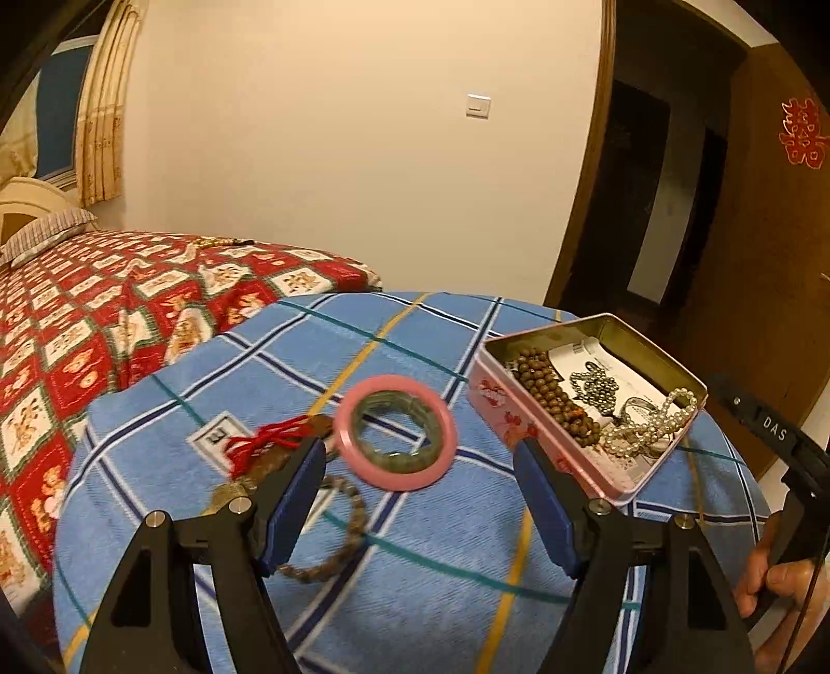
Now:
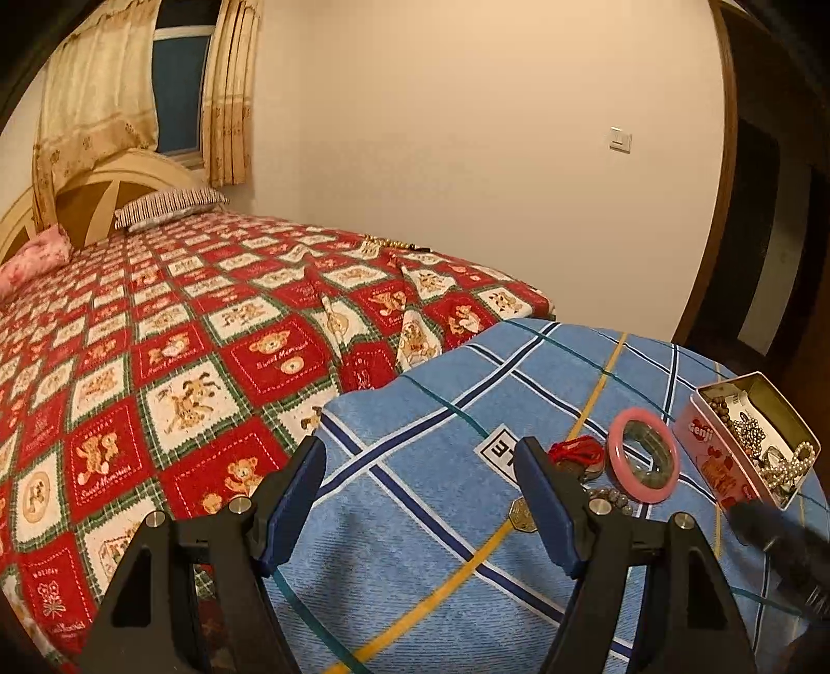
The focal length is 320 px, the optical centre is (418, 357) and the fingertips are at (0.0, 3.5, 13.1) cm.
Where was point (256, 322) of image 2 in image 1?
[72, 345]
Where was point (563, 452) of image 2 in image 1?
[266, 435]
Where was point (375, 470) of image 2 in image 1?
[101, 464]
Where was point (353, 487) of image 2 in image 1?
[87, 479]
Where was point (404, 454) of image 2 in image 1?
[121, 448]
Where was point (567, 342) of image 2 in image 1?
[337, 314]
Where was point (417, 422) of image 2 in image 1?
[139, 417]
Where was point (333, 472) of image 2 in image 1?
[79, 468]
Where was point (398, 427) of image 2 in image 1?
[122, 424]
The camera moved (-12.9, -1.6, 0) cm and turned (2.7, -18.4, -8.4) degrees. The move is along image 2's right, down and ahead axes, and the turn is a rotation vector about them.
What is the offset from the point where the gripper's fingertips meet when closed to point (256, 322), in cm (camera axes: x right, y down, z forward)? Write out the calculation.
Match in image 1: (72, 345)
Lens distortion: too large to triangulate
Depth by eye ≈ 30.4 cm
Right of the camera ≈ -17.1 cm
Down from the camera ≈ -3.7 cm
Offset = (right, down, depth) − fingertips = (-17.1, -3.7, 30.4) − (0.0, 3.5, 13.1) = (-17.1, -7.2, 17.3) cm
Would the fingertips close on that exact spot? no
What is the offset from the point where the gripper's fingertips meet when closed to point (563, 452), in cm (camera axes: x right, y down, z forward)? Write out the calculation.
Match in image 1: (266, 435)
Lens distortion: too large to triangulate
Depth by eye ≈ 18.3 cm
Right of the camera ≈ 9.2 cm
Down from the camera ≈ 6.1 cm
Offset = (right, down, depth) − fingertips = (9.2, 6.1, 18.3) − (0.0, 3.5, 13.1) = (9.2, 2.6, 5.2) cm
Would the fingertips close on that exact spot? no
